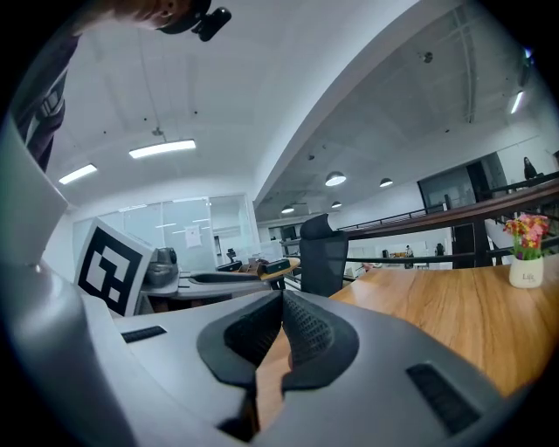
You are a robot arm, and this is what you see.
Operator: From where the camera stands, is the point at (x=248, y=110) or the point at (x=189, y=198) closer?
Robot: The point at (x=248, y=110).
Operator: Please identify which of the point at (x=259, y=158) and the point at (x=391, y=297) is nearest the camera.
Robot: The point at (x=391, y=297).
Operator: What's the range from the camera to the point at (x=264, y=175)?
Robot: Around 8.2 ft.
Operator: Range to the point at (x=392, y=285)?
Robot: Around 1.4 ft.
Operator: So how far away from us is the point at (x=324, y=141) in this picture?
Robot: Around 10.6 ft.
Operator: If you stretched a string from the point at (x=324, y=141) straight to the point at (x=259, y=158), how long would it be?
Robot: Around 6.4 ft.
